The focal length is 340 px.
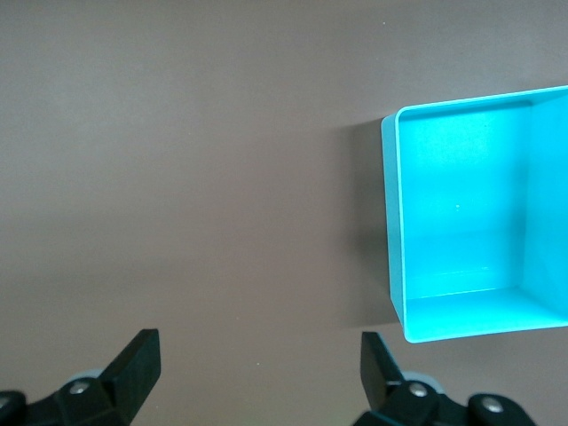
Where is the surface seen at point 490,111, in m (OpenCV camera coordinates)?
(0.299, -0.151, 0.498)

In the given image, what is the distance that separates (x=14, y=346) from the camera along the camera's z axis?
0.598 meters

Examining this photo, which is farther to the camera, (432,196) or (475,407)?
(432,196)

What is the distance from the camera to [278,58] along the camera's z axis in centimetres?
48.3

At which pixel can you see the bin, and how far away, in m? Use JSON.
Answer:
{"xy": [479, 222], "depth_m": 0.539}

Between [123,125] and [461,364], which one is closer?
[123,125]

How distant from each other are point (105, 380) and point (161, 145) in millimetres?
448

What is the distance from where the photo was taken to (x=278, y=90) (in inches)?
19.46

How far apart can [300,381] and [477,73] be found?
57.5cm

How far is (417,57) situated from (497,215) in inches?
10.74

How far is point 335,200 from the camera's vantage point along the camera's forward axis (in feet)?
1.751

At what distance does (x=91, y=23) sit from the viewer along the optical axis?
472mm

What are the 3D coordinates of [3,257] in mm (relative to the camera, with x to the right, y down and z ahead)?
(-464, 71, 557)

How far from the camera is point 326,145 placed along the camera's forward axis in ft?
1.684

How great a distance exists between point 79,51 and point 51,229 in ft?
0.906

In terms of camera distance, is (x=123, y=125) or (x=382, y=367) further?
(x=123, y=125)

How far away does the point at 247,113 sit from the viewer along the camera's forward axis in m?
0.502

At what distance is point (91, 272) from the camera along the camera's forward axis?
564mm
